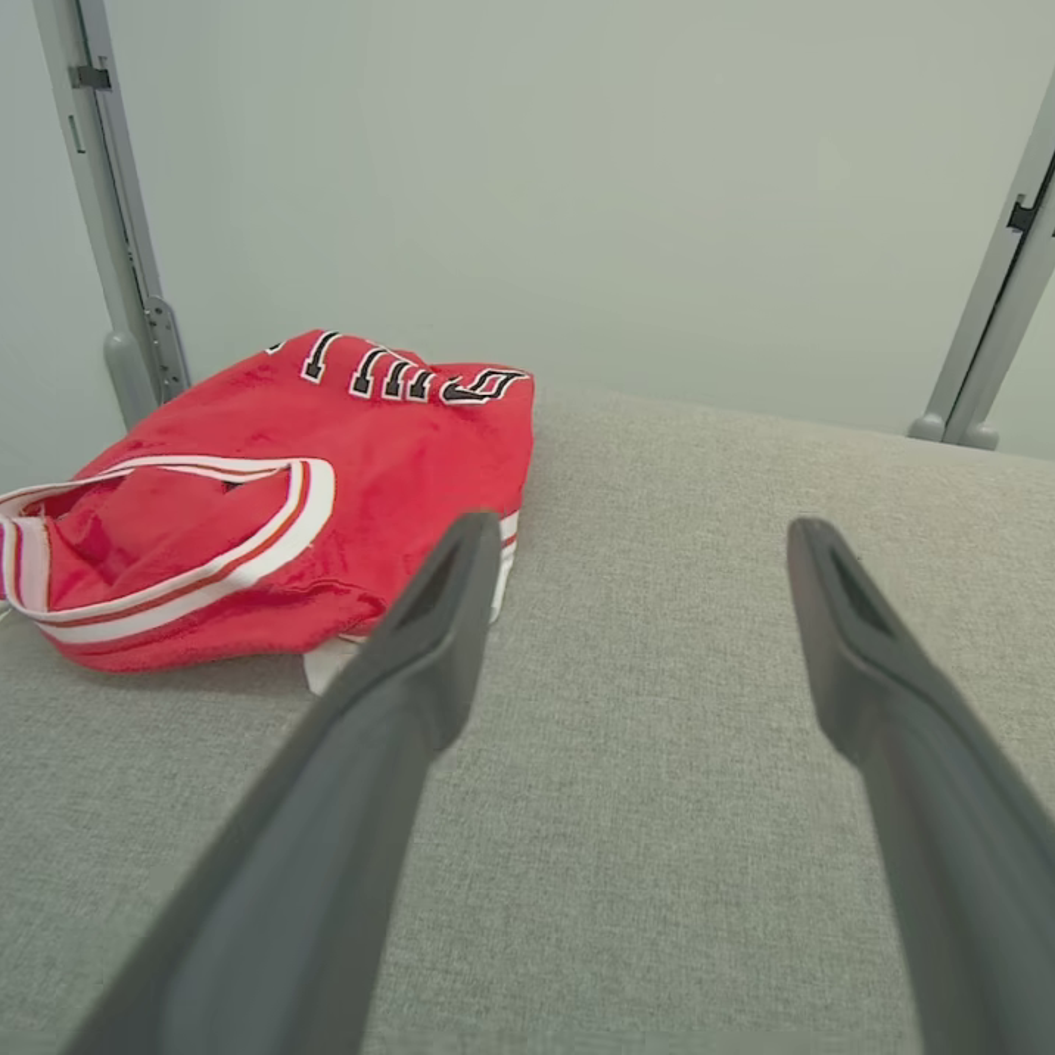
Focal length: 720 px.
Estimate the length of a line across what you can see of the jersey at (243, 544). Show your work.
Real size ≈ 25.2 cm
Edges: (59, 649), (533, 380)
Size in pixels = √((533 − 59)² + (649 − 380)²) = 545 px
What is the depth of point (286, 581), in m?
0.27
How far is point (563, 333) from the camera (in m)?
0.87
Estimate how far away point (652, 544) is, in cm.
37.4
